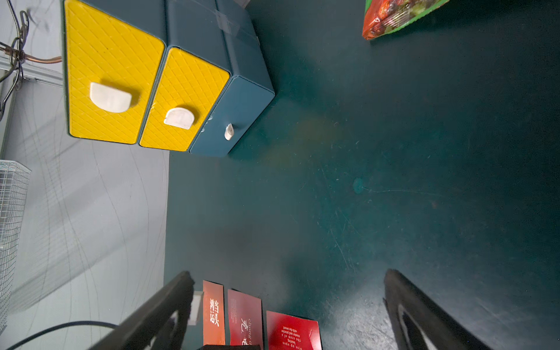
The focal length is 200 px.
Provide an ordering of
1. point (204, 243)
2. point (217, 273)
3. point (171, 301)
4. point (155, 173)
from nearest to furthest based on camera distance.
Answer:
1. point (171, 301)
2. point (217, 273)
3. point (204, 243)
4. point (155, 173)

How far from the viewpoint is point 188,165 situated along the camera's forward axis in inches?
22.65

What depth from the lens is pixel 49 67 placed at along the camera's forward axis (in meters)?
0.482

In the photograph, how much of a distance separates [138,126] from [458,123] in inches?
14.06

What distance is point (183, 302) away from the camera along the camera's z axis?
0.307ft

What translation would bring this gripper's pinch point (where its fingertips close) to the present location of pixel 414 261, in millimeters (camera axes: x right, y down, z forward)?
(112, 20, 72)

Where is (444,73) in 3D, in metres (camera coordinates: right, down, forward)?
(0.134, -0.078, 0.163)

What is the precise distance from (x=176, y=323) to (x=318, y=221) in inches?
6.88

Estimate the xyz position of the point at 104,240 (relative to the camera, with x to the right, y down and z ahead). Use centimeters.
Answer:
(-58.2, 20.5, 64.1)

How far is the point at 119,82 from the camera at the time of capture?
21.1 centimetres

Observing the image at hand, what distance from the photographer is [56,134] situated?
549 millimetres

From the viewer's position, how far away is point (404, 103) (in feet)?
0.598

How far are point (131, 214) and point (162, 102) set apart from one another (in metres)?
0.620

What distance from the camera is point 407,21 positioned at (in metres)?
0.175

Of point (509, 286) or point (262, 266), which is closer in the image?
point (509, 286)

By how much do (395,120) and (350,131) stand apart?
0.146 feet

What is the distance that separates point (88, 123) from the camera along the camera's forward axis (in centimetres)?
24.0

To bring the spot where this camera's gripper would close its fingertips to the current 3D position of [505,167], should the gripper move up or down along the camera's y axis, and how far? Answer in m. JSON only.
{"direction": "up", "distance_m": 0.054}

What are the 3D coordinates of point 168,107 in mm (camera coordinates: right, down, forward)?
(-151, -81, 260)

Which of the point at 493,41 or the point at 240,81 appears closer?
the point at 493,41

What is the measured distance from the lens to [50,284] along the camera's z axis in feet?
1.844

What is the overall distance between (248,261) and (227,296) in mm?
95

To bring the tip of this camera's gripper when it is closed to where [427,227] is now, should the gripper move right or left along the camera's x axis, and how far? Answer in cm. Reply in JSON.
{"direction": "right", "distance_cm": 11.9}

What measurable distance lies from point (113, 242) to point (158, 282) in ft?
0.696

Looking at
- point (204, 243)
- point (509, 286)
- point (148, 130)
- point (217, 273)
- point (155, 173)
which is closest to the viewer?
point (509, 286)

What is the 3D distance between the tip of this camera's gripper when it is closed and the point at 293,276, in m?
0.181

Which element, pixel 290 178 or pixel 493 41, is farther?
pixel 290 178
